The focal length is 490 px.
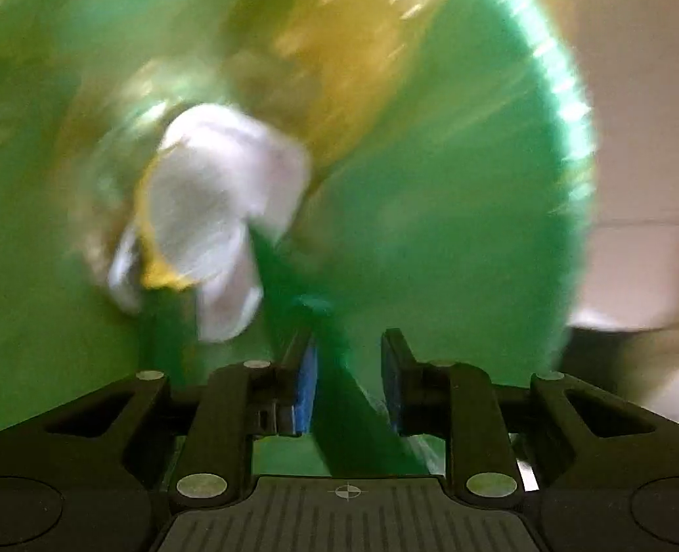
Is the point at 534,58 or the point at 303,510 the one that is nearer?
the point at 303,510

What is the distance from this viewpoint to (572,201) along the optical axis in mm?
209

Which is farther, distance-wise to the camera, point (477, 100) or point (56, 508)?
point (477, 100)

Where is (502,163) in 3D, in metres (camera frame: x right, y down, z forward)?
(0.077, -0.052, 0.220)

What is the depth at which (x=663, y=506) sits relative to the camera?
0.049 m

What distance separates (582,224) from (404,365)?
14.2cm

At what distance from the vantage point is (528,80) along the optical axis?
192 millimetres

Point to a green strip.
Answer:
(344, 408)

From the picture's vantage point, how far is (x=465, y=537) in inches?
2.02

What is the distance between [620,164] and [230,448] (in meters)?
0.296

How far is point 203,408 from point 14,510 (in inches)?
1.67

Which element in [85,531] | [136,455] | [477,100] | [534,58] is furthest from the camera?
[477,100]

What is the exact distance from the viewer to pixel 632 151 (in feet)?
0.841

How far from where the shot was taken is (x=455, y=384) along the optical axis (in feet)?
0.337

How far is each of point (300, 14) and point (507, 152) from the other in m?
0.114

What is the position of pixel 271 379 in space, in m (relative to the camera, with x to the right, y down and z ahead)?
(-0.015, 0.024, 0.110)

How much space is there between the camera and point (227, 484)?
6.3cm

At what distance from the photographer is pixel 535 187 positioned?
21.6cm
